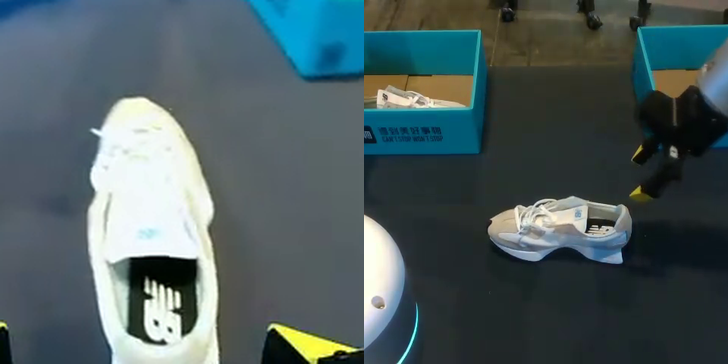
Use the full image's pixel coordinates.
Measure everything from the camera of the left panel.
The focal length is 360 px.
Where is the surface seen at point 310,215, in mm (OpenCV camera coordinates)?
(140, 35, 367)

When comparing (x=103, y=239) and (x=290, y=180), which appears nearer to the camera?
(x=103, y=239)

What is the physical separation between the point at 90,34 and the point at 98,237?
0.399 meters

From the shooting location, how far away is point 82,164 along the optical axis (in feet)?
1.315

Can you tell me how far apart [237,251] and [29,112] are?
323mm

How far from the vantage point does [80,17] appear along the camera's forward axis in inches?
21.99

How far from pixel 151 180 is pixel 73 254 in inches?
5.19

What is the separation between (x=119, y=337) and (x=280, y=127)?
0.315 meters

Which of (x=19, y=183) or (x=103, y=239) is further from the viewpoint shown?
(x=19, y=183)

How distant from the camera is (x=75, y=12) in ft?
1.867

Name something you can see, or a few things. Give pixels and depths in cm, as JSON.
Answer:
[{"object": "shoe", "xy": [158, 232], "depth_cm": 24.7}]

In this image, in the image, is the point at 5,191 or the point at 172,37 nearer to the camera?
the point at 5,191

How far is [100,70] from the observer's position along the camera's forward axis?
1.588 ft

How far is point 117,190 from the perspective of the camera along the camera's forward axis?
0.275m

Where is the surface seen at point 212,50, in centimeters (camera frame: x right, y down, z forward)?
(4.8, -19.5, 50.3)

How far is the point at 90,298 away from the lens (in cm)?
32.2

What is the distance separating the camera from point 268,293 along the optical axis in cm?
32.5

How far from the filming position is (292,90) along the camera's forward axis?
0.462 m
